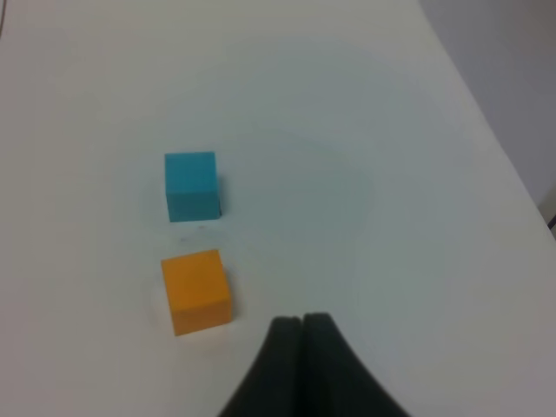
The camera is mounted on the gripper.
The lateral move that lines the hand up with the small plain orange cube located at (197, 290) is 0.051 meters to the left.
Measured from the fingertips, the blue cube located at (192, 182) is 0.307 meters away.
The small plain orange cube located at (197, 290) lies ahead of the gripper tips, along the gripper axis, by 0.208 meters.
